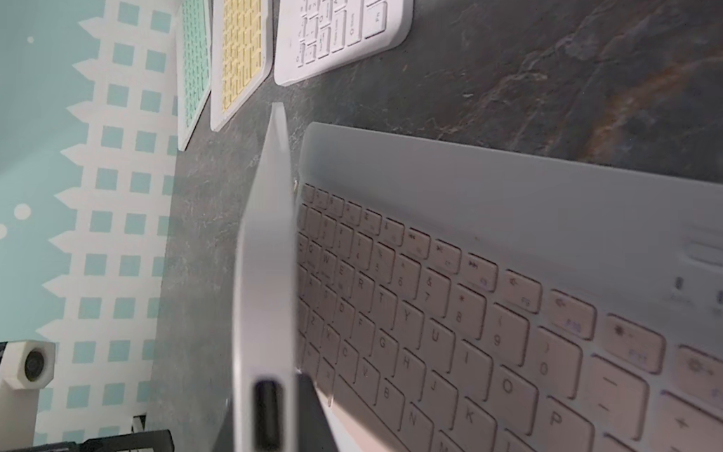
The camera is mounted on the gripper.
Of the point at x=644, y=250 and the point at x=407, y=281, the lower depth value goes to the point at x=644, y=250.
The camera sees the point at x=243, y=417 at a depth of 65 millimetres.
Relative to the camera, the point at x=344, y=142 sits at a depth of 265 millimetres.
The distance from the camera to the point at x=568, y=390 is 160 millimetres.
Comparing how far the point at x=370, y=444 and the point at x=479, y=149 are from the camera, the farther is the point at x=370, y=444.
